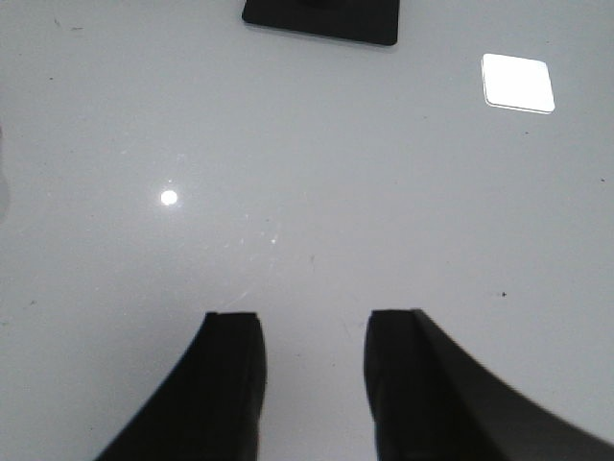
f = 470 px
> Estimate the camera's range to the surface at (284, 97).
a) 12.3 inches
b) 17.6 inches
b
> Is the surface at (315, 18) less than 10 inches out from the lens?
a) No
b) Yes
a
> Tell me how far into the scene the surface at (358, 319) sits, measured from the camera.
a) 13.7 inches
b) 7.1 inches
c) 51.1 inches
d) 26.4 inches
a
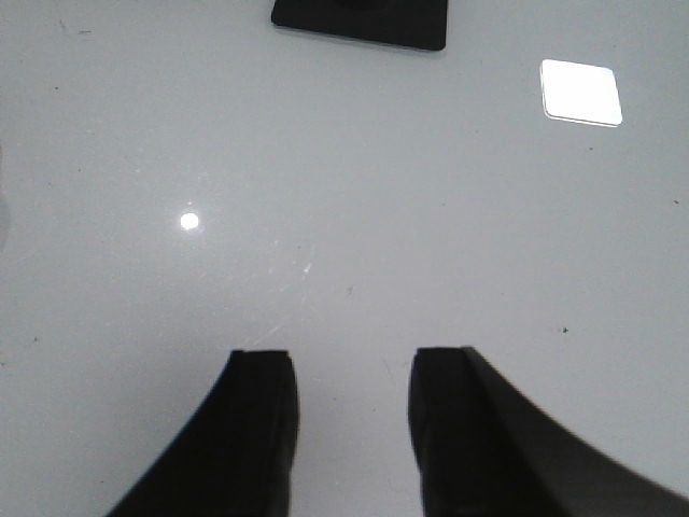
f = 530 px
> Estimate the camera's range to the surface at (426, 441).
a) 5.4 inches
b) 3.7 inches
b
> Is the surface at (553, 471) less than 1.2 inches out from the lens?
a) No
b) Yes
a
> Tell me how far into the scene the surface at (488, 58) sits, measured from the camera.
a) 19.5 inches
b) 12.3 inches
a
